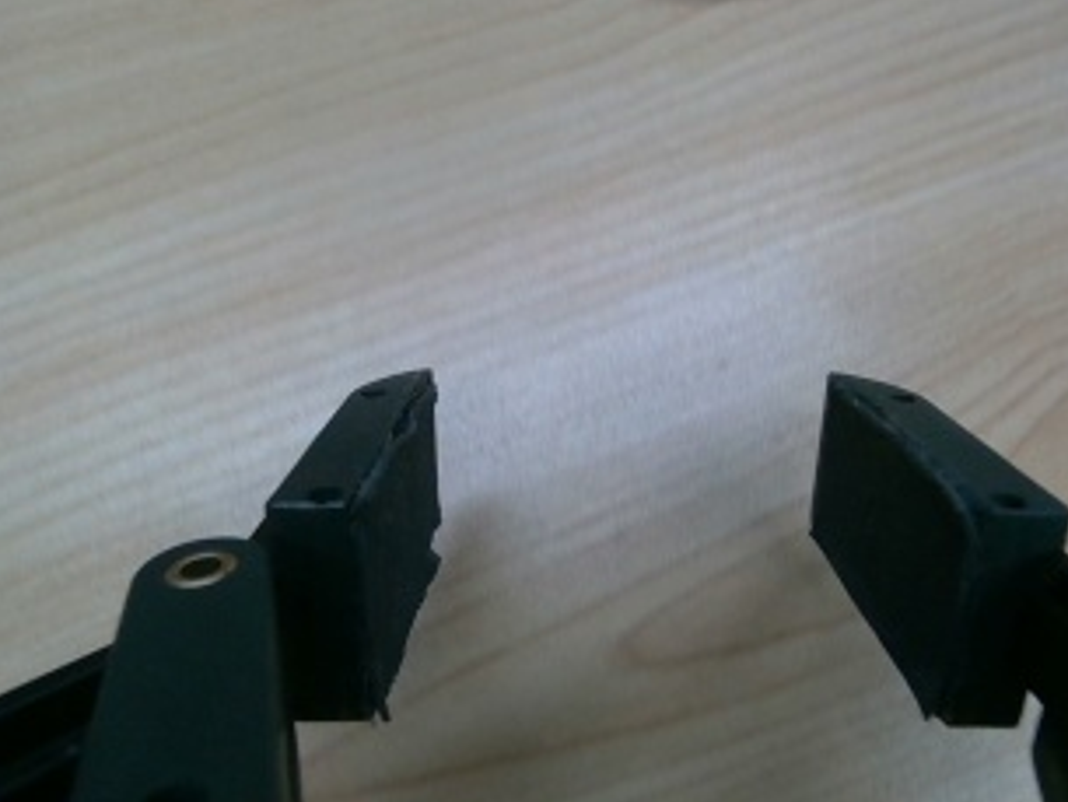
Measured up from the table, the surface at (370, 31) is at 0.0 in.
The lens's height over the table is 4.5 in.
